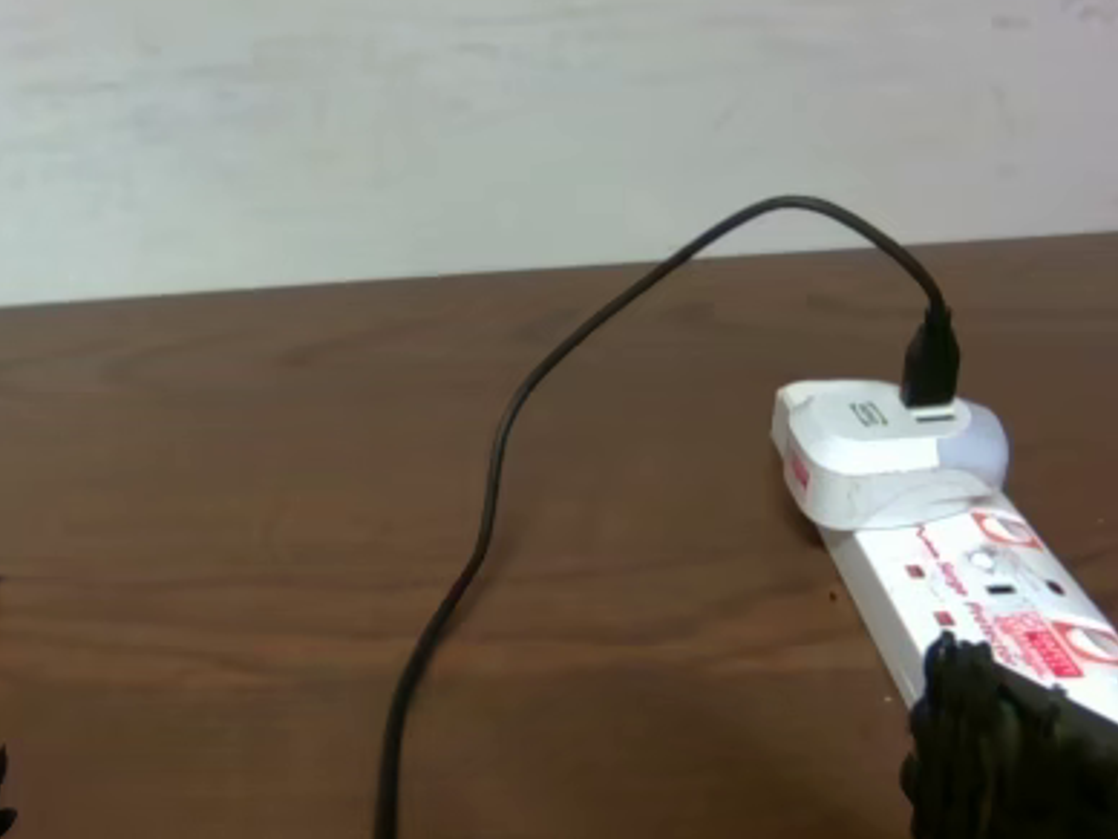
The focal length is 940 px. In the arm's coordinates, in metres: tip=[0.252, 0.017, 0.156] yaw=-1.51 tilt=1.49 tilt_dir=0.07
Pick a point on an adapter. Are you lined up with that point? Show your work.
Adapter: pixel (877, 439)
Going straight down, the gripper lands: below the image
Offset right in the image ≈ 0.142 m
Offset up in the image ≈ 0.210 m
Image right, in the arm's axes = (cos(yaw), sin(yaw)) = (cos(-1.51), sin(-1.51)) = (0.061, -0.998)
Image up, in the arm's axes = (-sin(yaw), cos(yaw)) = (0.998, 0.061)
Move = offset right · image right + offset up · image up = 0.142 · (0.061, -0.998) + 0.210 · (0.998, 0.061) = (0.218, -0.129) m
Target = tip + move = (0.252, 0.017) + (0.218, -0.129) = (0.470, -0.112) m
Distance to move = √(0.218² + (-0.129)²) = 0.253 m
Lined up (within 0.02 m)? 0.253 ≥ 0.02, so no
